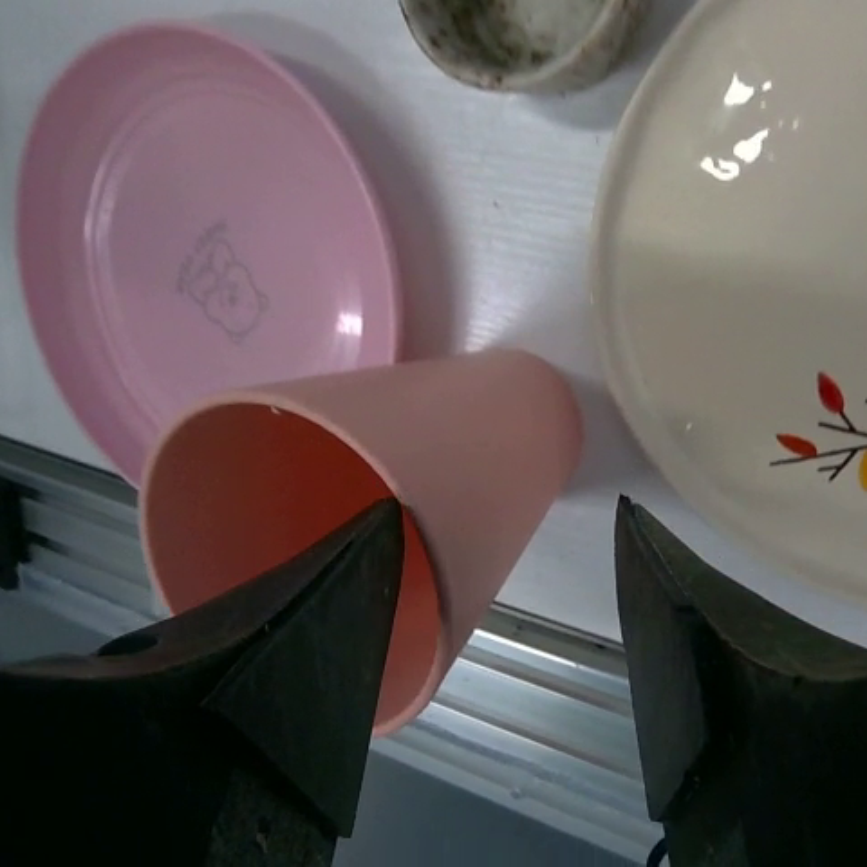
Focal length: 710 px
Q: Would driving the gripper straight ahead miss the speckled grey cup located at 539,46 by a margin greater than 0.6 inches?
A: Yes
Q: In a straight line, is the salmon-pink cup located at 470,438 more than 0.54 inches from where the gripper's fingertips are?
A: Yes
